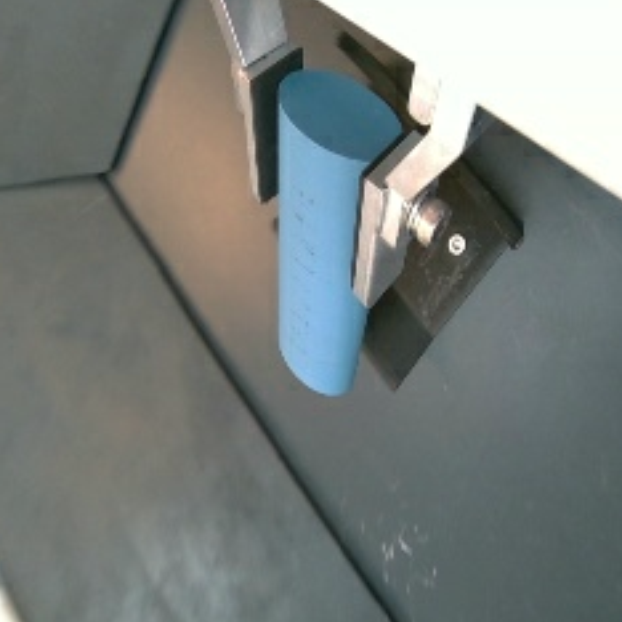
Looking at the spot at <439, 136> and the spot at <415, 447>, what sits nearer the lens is the spot at <439, 136>.
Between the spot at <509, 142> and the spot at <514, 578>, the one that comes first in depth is the spot at <509, 142>.
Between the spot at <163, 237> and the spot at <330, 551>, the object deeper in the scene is the spot at <163, 237>.
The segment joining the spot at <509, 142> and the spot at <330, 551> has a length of 26 cm.
